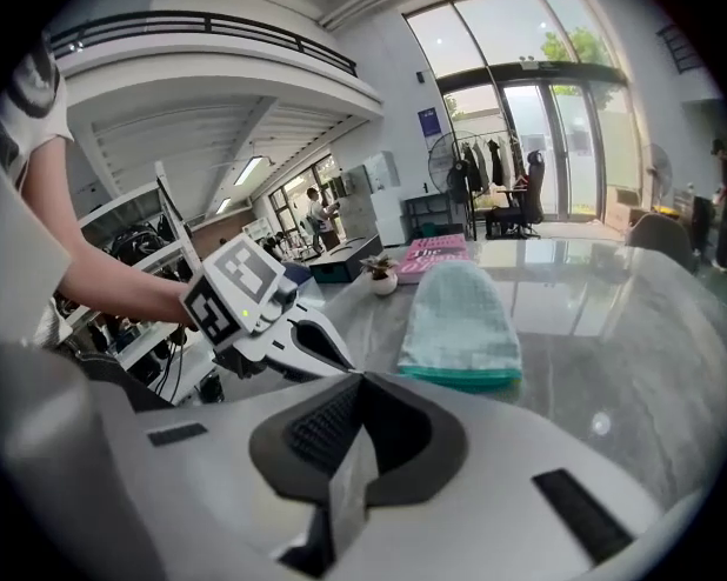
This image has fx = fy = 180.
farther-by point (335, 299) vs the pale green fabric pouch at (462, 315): 0.234 m
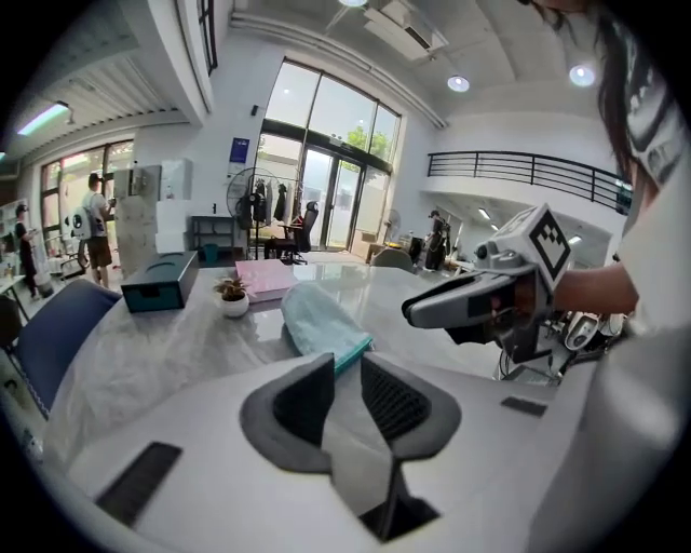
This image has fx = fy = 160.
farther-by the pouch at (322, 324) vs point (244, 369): 0.091 m
